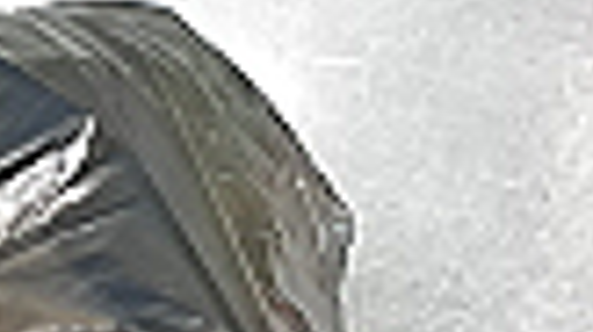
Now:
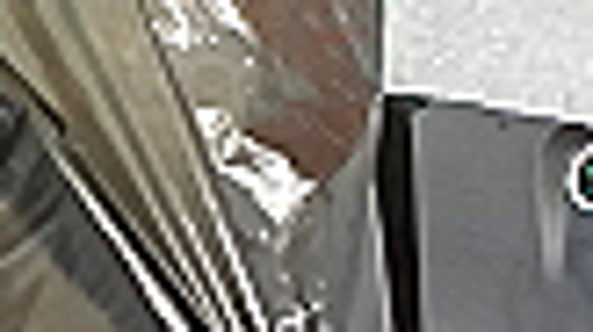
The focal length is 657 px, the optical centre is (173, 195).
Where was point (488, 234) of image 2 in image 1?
out of view
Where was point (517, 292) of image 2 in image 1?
out of view
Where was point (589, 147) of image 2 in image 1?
out of view
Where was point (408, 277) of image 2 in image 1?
out of view
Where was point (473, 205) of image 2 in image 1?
out of view
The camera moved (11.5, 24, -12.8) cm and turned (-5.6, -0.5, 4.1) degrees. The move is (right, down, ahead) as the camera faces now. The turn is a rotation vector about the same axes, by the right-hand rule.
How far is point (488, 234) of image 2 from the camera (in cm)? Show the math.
In image 1: out of view, so can't triangulate
Estimated depth ≈ 53.5 cm
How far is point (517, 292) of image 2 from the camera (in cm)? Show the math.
In image 1: out of view, so can't triangulate
Estimated depth ≈ 53.8 cm
